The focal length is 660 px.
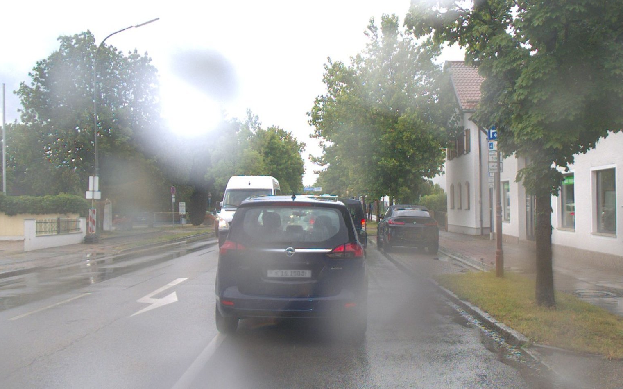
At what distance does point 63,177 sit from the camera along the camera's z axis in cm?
3486

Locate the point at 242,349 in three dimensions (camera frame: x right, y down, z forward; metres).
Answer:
(-0.73, 1.58, 7.07)

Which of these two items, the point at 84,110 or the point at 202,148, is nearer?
the point at 84,110

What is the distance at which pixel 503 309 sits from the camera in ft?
30.3

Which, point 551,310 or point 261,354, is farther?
point 551,310

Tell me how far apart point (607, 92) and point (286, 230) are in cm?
449

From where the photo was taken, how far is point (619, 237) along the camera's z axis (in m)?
15.8

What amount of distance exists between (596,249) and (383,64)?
24582 millimetres

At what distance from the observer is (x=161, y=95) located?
134 ft

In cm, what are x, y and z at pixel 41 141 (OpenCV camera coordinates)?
(-1494, -280, 3723)

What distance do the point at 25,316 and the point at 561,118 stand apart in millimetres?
7916

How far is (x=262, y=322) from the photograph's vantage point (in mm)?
7086

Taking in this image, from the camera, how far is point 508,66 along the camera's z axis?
341 inches

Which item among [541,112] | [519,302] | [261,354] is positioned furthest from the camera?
[519,302]

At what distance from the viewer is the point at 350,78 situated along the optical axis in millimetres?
35402

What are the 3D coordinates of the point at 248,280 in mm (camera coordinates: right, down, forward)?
(-684, 889, 7211)

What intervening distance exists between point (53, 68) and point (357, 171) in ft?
61.9

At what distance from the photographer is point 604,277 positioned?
14.1m

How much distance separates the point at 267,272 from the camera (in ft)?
23.1

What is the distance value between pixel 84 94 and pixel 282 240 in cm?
3200

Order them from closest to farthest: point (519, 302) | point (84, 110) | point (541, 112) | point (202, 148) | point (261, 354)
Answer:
1. point (261, 354)
2. point (541, 112)
3. point (519, 302)
4. point (84, 110)
5. point (202, 148)

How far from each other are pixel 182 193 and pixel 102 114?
19761 mm
